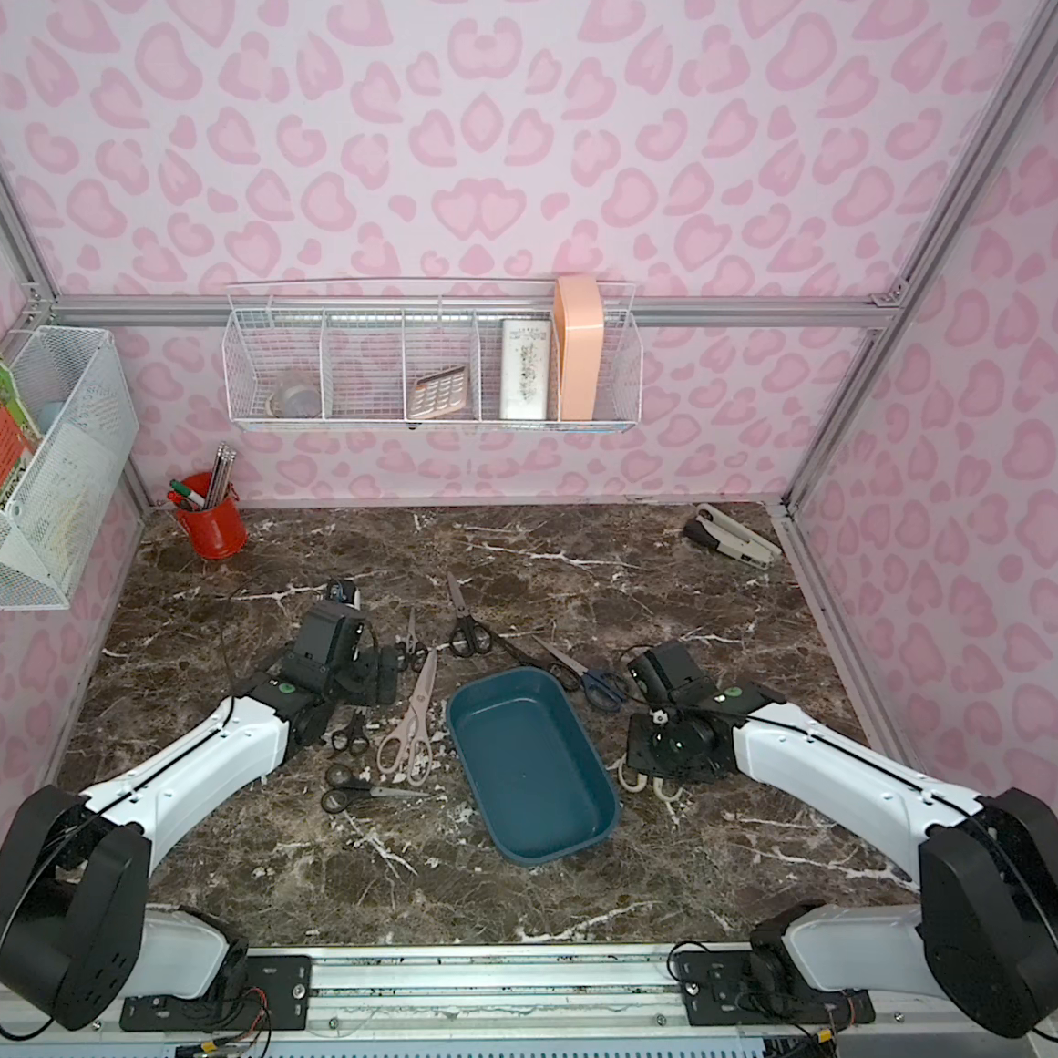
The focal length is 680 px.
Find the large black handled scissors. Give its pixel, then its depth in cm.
(469, 637), 104.7 cm
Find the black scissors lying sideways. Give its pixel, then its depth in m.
(335, 798), 0.891 m
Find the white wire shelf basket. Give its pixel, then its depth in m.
(479, 354), 0.904 m
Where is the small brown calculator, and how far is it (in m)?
(445, 390), 0.963 m
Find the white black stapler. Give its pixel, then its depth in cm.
(731, 537), 115.0 cm
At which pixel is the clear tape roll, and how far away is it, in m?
(291, 399), 0.947 m
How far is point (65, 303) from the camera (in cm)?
95.4
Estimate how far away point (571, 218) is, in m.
0.903
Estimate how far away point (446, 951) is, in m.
0.789
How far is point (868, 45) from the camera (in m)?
0.759
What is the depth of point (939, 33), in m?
0.747
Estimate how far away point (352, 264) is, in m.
0.945
